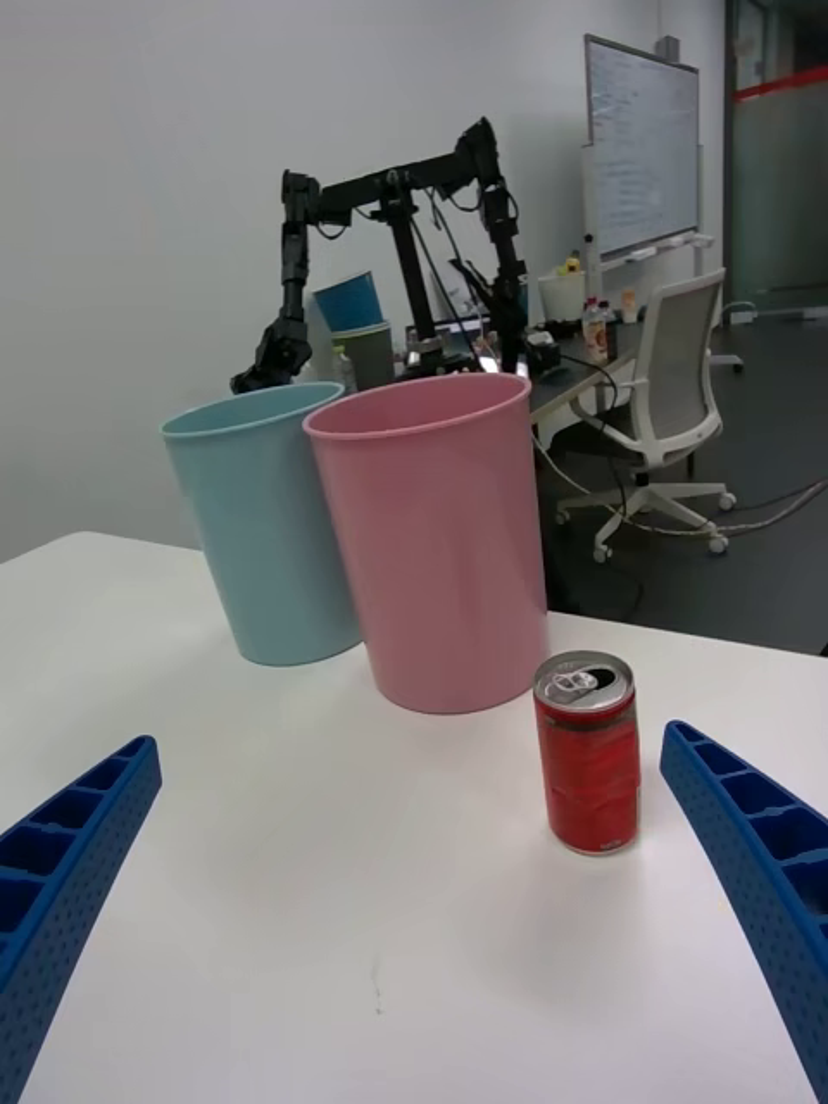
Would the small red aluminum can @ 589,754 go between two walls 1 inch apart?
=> Nope.
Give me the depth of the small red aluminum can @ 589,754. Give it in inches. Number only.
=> 13.4
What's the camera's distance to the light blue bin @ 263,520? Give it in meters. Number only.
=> 0.550
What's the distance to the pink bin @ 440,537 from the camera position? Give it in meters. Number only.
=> 0.445
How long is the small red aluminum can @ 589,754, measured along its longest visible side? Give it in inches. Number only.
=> 4.4
